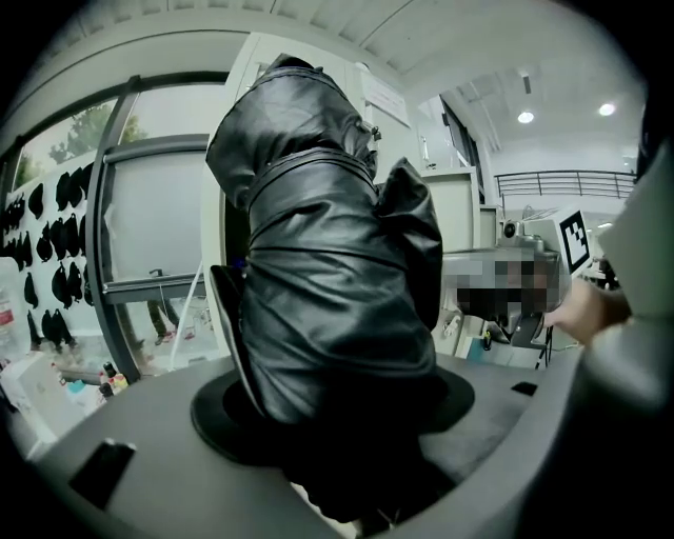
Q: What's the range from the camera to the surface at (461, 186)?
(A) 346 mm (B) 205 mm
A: B
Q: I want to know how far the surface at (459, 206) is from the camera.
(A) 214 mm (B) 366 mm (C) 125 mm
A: A
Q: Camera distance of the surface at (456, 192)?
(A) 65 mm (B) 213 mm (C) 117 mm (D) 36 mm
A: B
